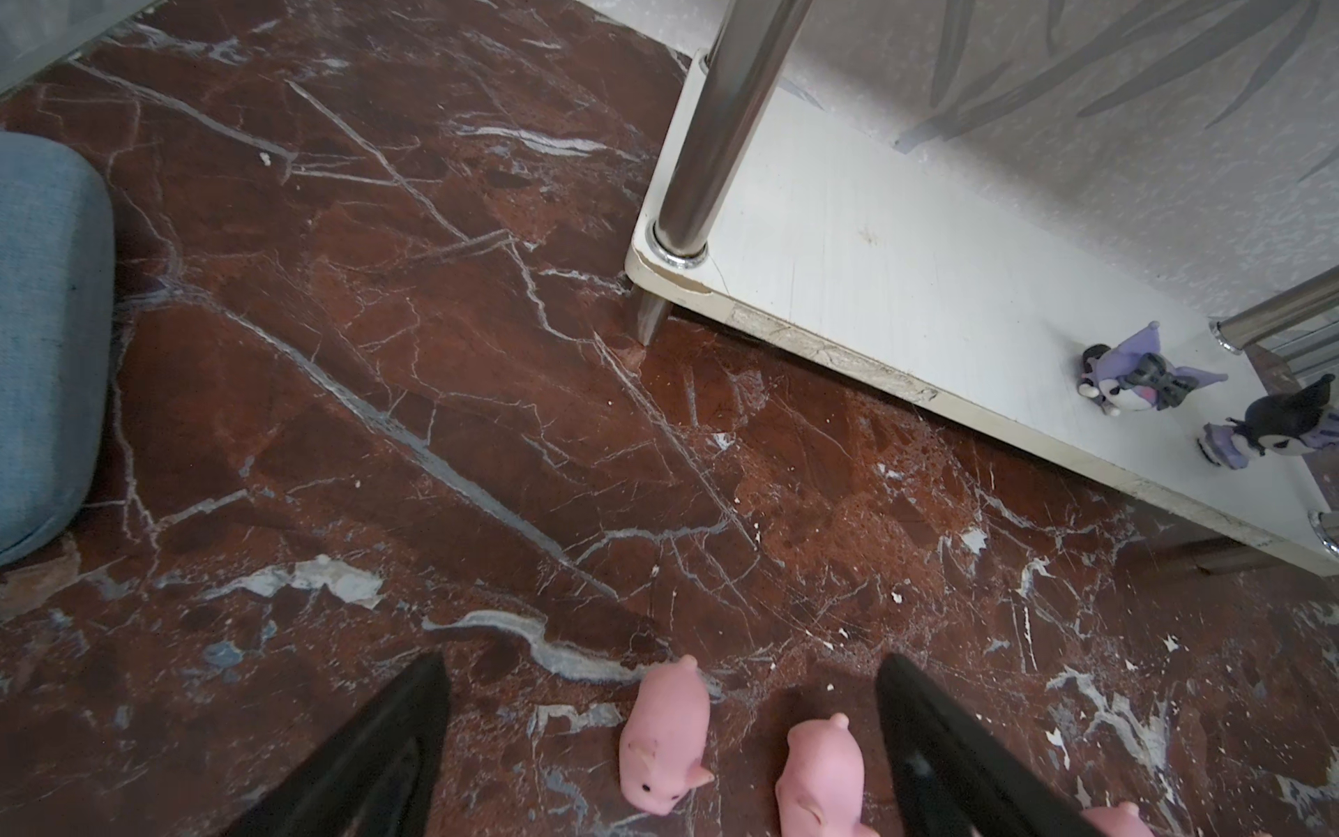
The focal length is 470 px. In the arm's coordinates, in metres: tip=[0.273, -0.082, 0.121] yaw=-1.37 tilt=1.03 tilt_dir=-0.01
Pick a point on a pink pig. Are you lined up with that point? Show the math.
Pink pig: pixel (662, 742)
Going straight down, the gripper lands at: (567, 698)
Error right in the picture ≈ 0.031 m
Error up in the picture ≈ -0.013 m
Picture right, in the arm's axes = (cos(yaw), sin(yaw)) = (cos(-1.37), sin(-1.37)) = (0.199, -0.980)
Picture up, in the arm's axes = (-sin(yaw), cos(yaw)) = (0.980, 0.199)
Move = error right × picture right + error up × picture up = 0.031 × (0.199, -0.980) + (-0.013) × (0.980, 0.199) = (-0.007, -0.033) m
Target = tip + move = (0.273, -0.082) + (-0.007, -0.033) = (0.266, -0.115) m
Distance to move = √((-0.007)² + (-0.033)²) = 0.034 m
Lined up (within 0.02 m)? 0.034 ≥ 0.02, so no
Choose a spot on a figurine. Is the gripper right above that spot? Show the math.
Figurine: pixel (1132, 379)
Going straight down, the gripper lands at: (567, 698)
Error right in the picture ≈ 0.273 m
Error up in the picture ≈ 0.137 m
Picture right, in the arm's axes = (cos(yaw), sin(yaw)) = (cos(-1.37), sin(-1.37)) = (0.199, -0.980)
Picture up, in the arm's axes = (-sin(yaw), cos(yaw)) = (0.980, 0.199)
Move = error right × picture right + error up × picture up = 0.273 × (0.199, -0.980) + 0.137 × (0.980, 0.199) = (0.189, -0.240) m
Target = tip + move = (0.273, -0.082) + (0.189, -0.240) = (0.462, -0.322) m
Distance to move = √(0.189² + (-0.240)²) = 0.305 m
Lined up (within 0.02 m)? 0.305 ≥ 0.02, so no
